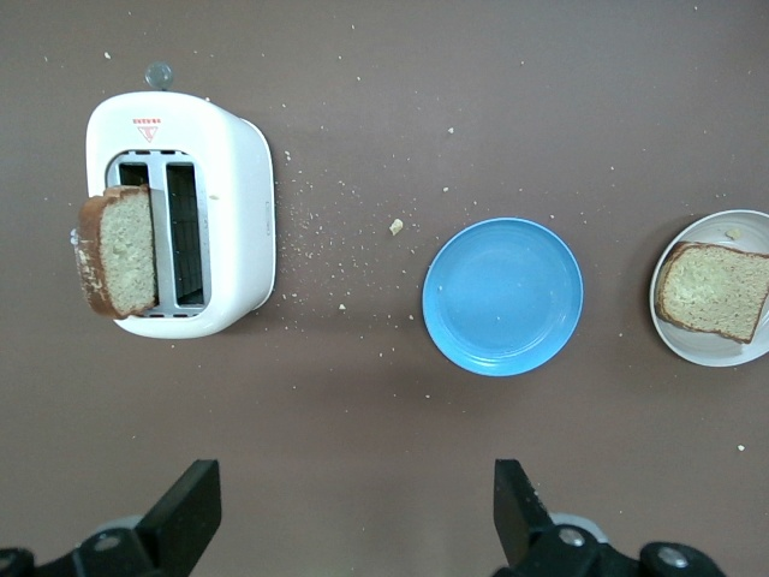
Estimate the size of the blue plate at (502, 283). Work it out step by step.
Physical span ~ 19.7 cm
Edge pixels: (423, 296), (582, 296)
Apparent span = 582 - 423 = 159 px
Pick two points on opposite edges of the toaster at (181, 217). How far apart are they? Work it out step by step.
Physical span ~ 21.5 cm
Edge pixels: (176, 93), (187, 337)
Apparent span = sqrt((187 - 176)**2 + (337 - 93)**2) = 244 px
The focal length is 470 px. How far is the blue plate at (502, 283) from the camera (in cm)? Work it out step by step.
Depth = focal length * physical span / apparent span = 470 * 19.7 / 159 = 58.2 cm
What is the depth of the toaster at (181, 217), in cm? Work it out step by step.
Depth = focal length * physical span / apparent span = 470 * 21.5 / 244 = 41.4 cm
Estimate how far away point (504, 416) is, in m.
0.624
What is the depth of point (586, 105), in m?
0.553
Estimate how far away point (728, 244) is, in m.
0.580
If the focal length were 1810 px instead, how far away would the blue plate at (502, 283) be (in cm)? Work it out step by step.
Depth = focal length * physical span / apparent span = 1810 * 19.7 / 159 = 224.3 cm
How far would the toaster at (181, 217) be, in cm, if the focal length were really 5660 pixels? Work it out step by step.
Depth = focal length * physical span / apparent span = 5660 * 21.5 / 244 = 498.7 cm
